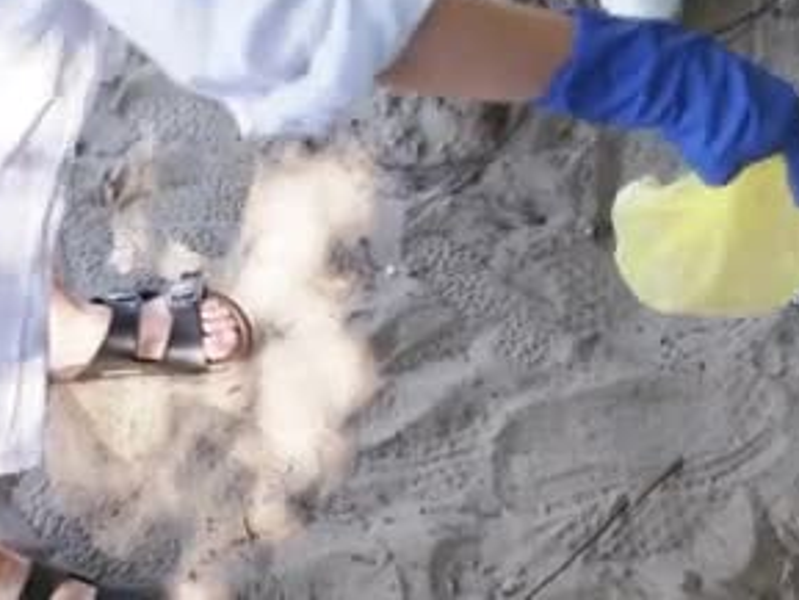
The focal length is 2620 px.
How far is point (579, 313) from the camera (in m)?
2.816
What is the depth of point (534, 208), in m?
2.893
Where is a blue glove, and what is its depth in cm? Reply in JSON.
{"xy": [684, 98], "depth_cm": 225.4}
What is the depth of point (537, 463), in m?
2.736
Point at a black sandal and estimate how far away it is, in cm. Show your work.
Location: (178, 333)
Edges: (84, 369), (250, 319)
Size in the image = sqrt((250 - 84)**2 + (369 - 319)**2) = 173 px
Real size ~ 18.7 cm
Distance from the camera = focal length * real size / size in the image = 2620 * 18.7 / 173 = 283.2 cm
